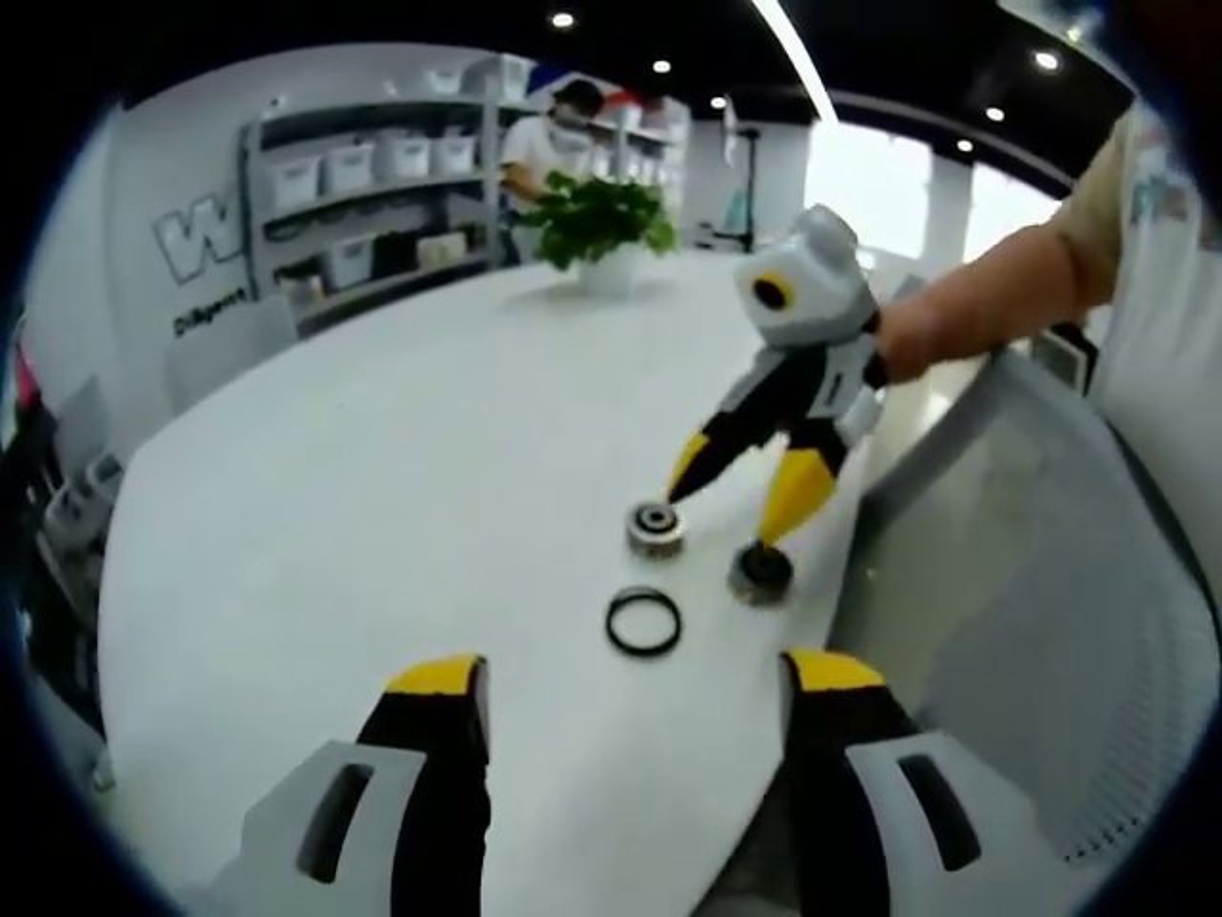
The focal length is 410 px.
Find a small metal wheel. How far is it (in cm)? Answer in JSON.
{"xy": [655, 526], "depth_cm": 27.0}
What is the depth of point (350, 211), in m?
1.646
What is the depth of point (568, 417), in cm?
42.1
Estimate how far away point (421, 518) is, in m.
0.298
